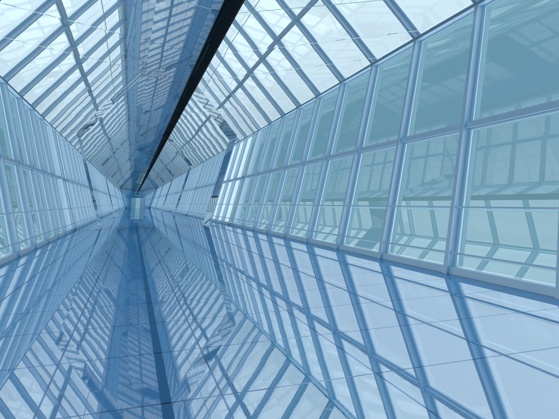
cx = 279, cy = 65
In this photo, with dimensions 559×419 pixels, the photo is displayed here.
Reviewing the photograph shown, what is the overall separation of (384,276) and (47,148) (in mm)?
15823

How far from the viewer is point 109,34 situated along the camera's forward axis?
784 centimetres

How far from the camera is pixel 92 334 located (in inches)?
160

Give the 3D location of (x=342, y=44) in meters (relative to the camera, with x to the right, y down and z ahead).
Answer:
(1.26, -0.43, 9.31)

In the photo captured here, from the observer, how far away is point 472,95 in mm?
7858

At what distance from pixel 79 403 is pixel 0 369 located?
1027 mm

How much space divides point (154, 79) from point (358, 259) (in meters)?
5.56

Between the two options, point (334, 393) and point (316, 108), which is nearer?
point (334, 393)

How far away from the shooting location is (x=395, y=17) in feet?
26.9

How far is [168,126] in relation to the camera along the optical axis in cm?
1628

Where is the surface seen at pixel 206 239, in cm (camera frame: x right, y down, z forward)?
(-220, 522, 1384)

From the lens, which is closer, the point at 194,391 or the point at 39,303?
the point at 194,391

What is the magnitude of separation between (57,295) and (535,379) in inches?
212

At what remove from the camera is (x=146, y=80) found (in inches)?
407

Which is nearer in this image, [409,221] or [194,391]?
[194,391]

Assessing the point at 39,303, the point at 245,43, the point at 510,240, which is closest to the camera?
the point at 39,303

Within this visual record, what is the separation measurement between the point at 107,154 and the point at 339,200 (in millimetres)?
15687

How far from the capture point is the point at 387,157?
36942mm

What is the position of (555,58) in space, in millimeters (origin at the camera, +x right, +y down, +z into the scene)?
(29570, -741, 49527)

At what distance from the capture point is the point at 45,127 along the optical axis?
60.6 ft

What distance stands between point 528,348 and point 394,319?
1.22 m

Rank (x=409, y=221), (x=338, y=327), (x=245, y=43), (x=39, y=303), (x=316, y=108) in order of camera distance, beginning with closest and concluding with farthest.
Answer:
(x=338, y=327) → (x=39, y=303) → (x=245, y=43) → (x=316, y=108) → (x=409, y=221)

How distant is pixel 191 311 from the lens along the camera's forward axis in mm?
4826
